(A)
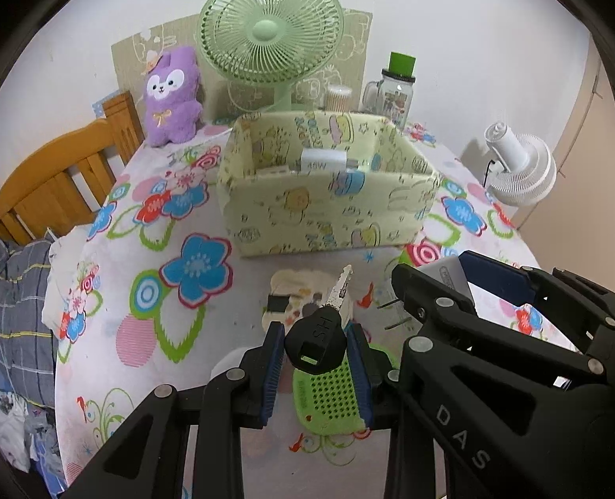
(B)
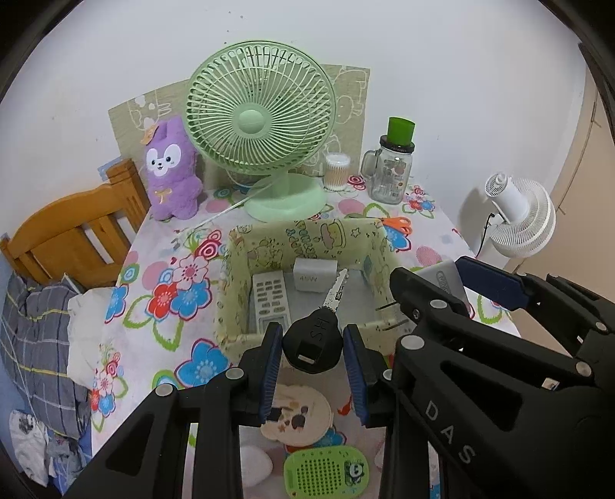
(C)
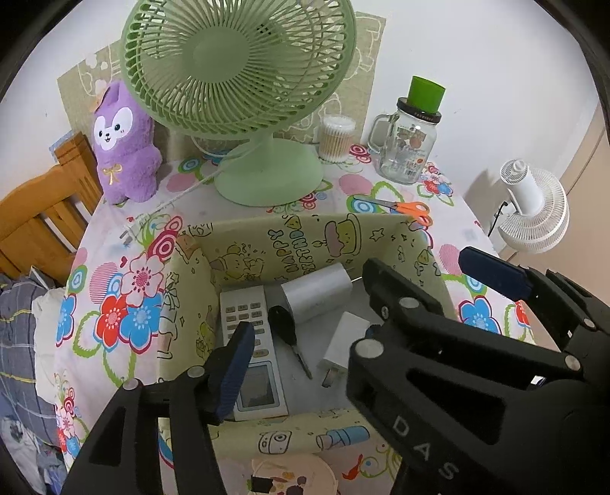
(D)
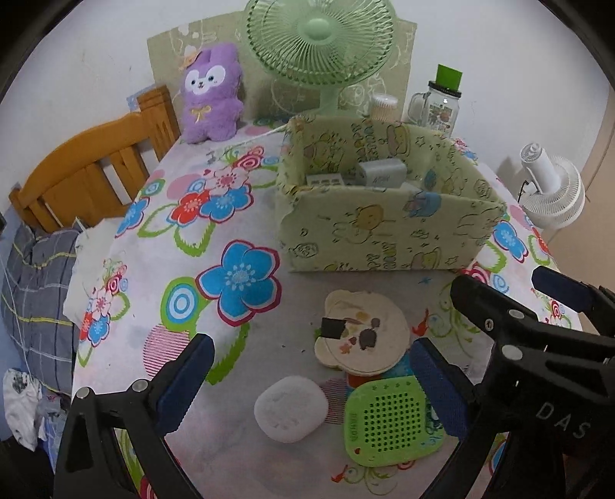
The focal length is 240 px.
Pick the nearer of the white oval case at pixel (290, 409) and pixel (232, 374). the white oval case at pixel (290, 409)
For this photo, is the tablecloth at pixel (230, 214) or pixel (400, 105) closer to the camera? the tablecloth at pixel (230, 214)
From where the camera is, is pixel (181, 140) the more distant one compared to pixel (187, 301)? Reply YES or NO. YES
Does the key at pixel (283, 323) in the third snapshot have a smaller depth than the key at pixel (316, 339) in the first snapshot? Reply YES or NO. NO
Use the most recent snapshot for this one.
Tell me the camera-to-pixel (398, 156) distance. approx. 0.260 m
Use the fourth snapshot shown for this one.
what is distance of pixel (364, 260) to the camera approx. 0.203 m
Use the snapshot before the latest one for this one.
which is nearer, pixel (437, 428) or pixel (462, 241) pixel (437, 428)
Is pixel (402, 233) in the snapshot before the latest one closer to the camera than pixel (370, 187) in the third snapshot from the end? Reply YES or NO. YES
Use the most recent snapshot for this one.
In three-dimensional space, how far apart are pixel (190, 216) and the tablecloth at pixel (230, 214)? approx. 0.057 m
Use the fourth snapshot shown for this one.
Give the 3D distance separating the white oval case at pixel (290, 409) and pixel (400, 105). approx. 0.635 m
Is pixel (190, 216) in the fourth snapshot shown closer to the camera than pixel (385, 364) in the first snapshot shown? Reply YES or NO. NO
